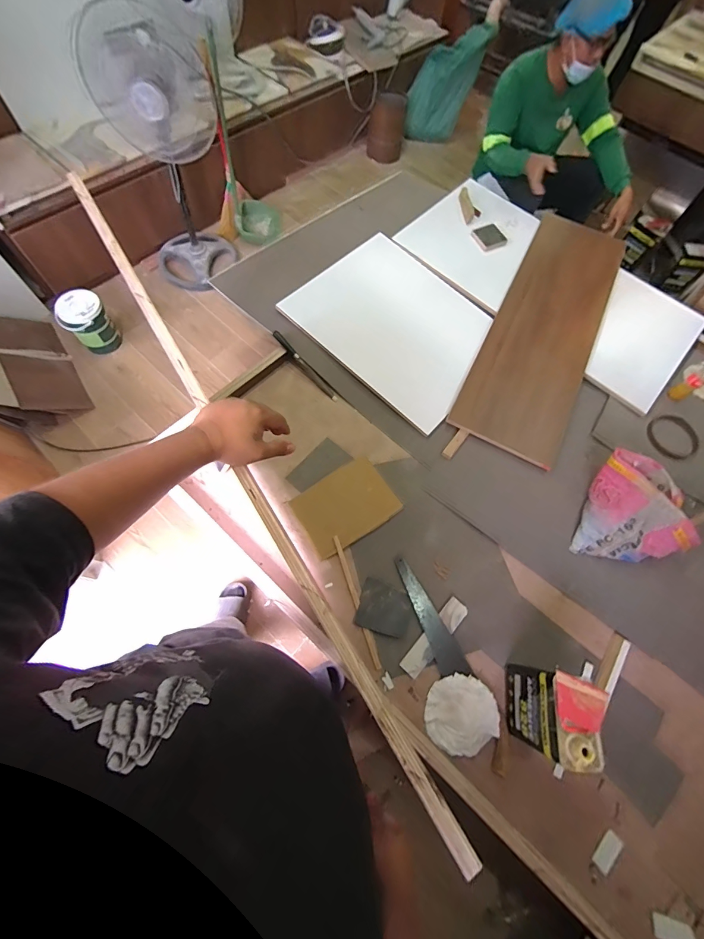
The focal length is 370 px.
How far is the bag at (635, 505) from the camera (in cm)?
110.0
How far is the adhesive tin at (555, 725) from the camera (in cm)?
85.6
